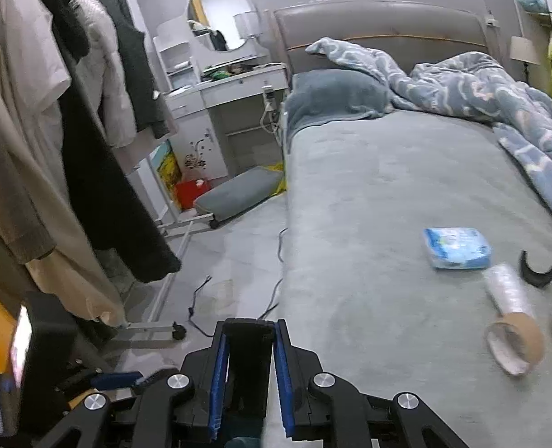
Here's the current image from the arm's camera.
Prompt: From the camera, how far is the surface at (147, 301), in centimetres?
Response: It's roughly 96.6 cm from the lens.

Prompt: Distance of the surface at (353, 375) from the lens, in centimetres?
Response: Estimated at 18.7 cm.

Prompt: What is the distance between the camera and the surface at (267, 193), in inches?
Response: 57.8 in or so.

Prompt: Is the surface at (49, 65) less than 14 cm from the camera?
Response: no

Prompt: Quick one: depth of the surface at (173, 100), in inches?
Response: Depth: 56.0 in.

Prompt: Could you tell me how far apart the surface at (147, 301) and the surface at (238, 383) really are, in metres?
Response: Estimated: 1.017 m.

